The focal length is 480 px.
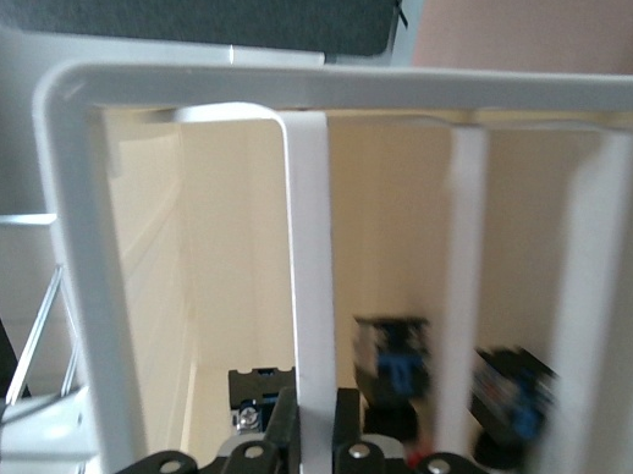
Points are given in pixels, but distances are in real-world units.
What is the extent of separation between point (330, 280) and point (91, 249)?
74 mm

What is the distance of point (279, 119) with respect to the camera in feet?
0.433

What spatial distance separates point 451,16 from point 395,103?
1.387 ft

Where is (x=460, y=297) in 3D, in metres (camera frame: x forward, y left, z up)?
(0.185, -0.057, -0.024)

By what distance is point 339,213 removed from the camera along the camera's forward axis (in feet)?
0.766

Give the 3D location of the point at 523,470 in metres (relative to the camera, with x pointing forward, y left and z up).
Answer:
(0.244, -0.112, -0.127)

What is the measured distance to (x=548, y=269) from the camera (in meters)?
0.227

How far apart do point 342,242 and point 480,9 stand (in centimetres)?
34.1

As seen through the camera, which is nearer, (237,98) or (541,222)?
(237,98)

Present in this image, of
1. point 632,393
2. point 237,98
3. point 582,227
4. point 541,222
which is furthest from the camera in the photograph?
point 632,393

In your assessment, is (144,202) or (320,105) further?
(144,202)

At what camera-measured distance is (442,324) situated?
19.6cm

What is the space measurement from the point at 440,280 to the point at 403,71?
0.284 feet

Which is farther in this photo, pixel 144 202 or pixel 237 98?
pixel 144 202

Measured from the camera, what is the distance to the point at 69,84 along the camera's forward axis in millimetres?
135

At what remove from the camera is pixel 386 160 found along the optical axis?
210 mm

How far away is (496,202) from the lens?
227 mm

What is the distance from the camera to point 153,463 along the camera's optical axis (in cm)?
11.2

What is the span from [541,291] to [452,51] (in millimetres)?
356

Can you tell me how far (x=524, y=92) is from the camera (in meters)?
0.162

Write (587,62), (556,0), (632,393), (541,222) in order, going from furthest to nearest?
(556,0) > (587,62) > (632,393) > (541,222)

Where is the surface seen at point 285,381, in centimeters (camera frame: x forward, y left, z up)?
(21.6, 1.4, -6.6)

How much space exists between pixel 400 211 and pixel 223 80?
104mm
